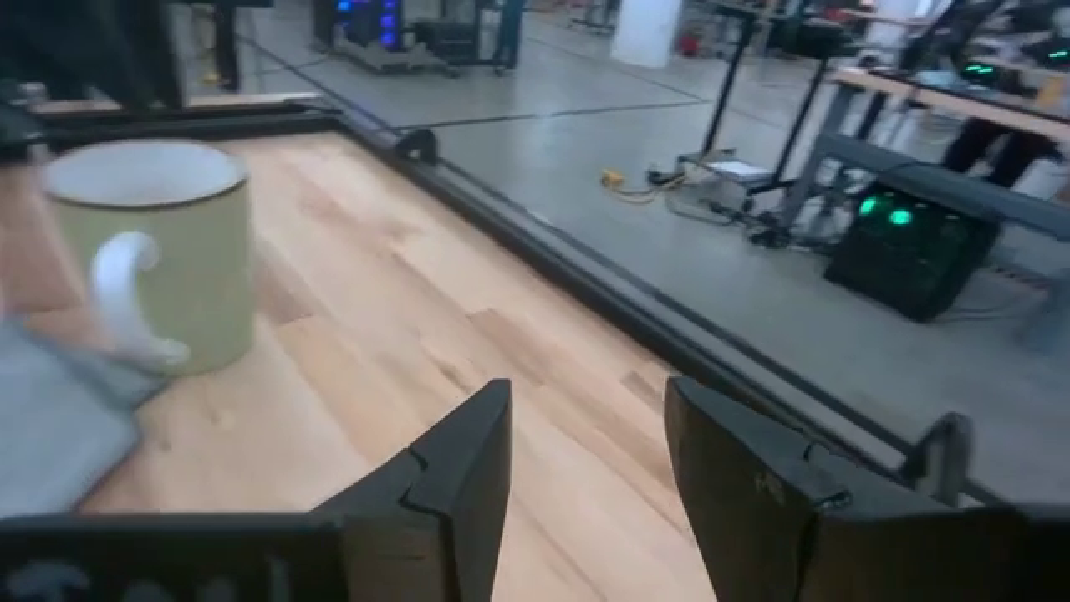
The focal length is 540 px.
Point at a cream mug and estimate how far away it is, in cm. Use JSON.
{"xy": [159, 251], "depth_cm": 27.3}
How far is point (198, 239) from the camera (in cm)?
28.5
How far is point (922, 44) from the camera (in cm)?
258.7
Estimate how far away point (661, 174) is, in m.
3.316
